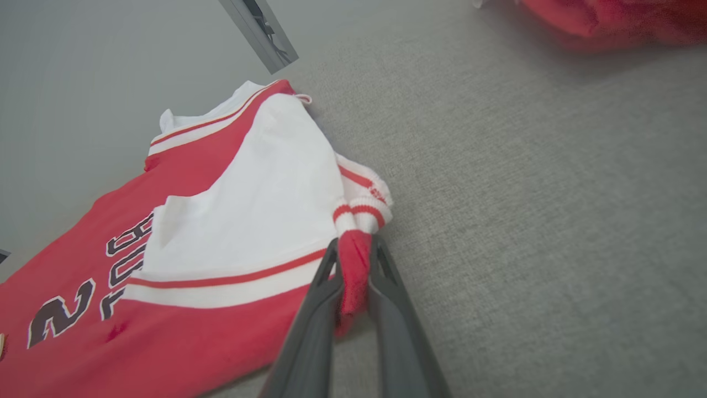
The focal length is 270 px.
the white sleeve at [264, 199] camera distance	14 cm
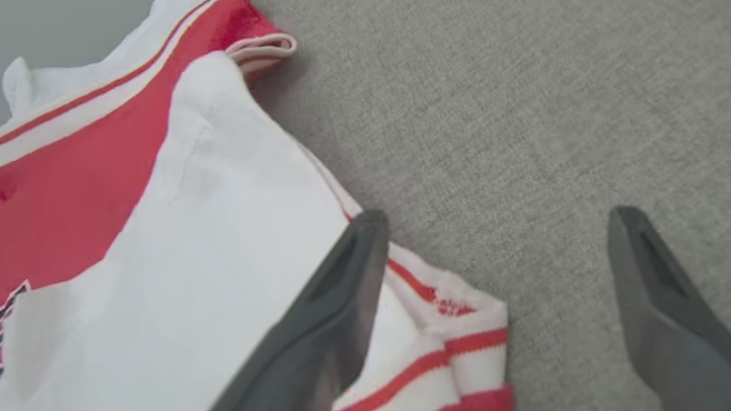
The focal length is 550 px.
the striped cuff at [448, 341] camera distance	11 cm
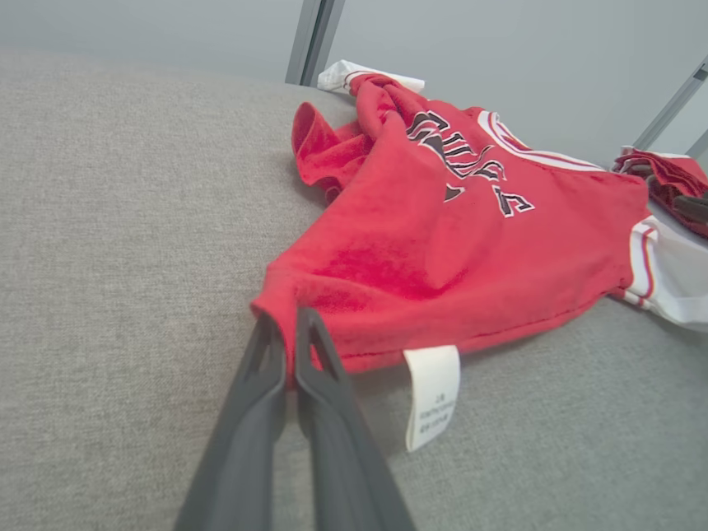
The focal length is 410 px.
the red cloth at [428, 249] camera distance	19 cm
